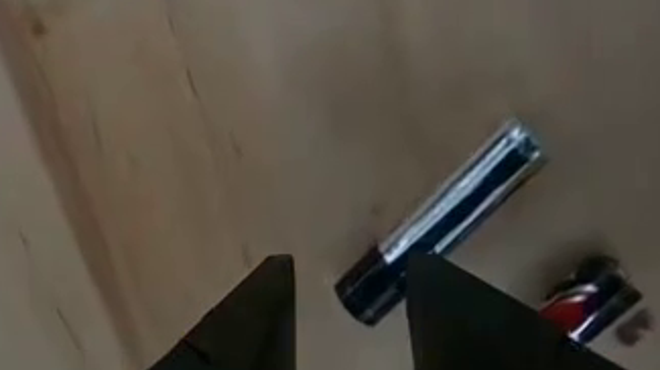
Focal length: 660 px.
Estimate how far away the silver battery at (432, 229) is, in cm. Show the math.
True size ≈ 4.5 cm
Edge pixels: (347, 311), (533, 133)
Size in pixels = √((533 - 347)² + (311 - 133)²) = 257 px
Depth = focal length × true size / size in pixels = 660 × 4.5 / 257 = 11.6 cm
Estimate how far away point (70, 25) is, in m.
0.119
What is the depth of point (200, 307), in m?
0.130
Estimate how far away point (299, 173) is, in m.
0.119
